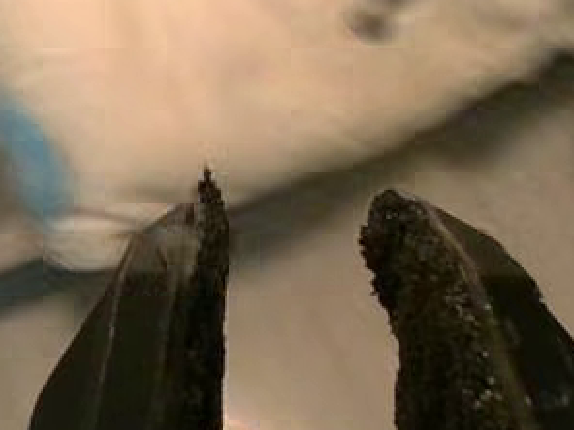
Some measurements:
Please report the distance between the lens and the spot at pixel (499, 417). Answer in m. 0.077 metres
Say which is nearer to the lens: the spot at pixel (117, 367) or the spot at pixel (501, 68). the spot at pixel (117, 367)
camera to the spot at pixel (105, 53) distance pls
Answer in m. 0.370 metres
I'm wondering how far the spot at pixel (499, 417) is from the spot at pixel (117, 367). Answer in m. 0.036 metres
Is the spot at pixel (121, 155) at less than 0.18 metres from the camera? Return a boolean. false
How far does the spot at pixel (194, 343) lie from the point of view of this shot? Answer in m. 0.083 metres
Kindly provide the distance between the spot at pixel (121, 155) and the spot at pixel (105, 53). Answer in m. 0.051 metres
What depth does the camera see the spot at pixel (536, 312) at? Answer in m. 0.081 metres
